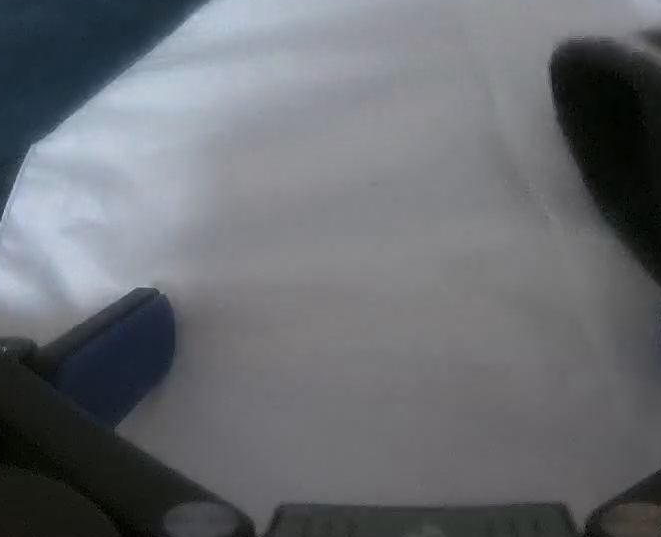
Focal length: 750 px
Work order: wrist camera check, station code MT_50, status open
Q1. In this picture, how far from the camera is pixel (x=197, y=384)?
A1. The image puts pixel (x=197, y=384) at a depth of 0.136 m.

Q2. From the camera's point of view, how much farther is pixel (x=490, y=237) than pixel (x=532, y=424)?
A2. In this image, pixel (x=490, y=237) is behind pixel (x=532, y=424) by roughly 0.030 m.

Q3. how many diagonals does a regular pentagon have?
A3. Five diagonals

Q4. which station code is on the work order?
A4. MT_50

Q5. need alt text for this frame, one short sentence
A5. A wrist-camera view of pale, lightly creased material on a dark surface, with parts of the gripper at the edges.

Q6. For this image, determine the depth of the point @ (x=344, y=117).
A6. The distance from the camera to the point @ (x=344, y=117) is 0.187 m.

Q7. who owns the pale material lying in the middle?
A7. Can't tell from the photo.

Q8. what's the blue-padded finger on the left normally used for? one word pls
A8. Gripping

